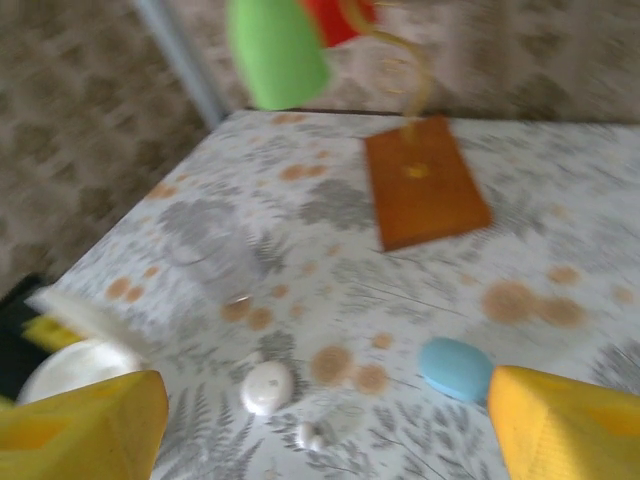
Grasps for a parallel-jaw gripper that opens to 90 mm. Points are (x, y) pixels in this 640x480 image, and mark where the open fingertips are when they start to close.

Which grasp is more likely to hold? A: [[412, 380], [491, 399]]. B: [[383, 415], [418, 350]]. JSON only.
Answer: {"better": "A", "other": "finger_hits_object"}

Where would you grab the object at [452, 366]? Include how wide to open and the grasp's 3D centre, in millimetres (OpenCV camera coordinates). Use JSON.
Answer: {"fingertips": [[439, 408], [466, 340]], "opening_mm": 63, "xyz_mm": [108, 111, 322]}

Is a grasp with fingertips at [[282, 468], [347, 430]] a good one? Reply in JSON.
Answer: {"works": false, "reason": "slips"}

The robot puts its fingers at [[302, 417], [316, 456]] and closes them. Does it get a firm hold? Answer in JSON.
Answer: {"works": true}

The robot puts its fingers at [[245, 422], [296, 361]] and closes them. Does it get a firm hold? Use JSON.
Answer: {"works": true}

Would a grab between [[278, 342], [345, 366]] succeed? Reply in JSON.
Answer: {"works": false, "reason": "misses"}

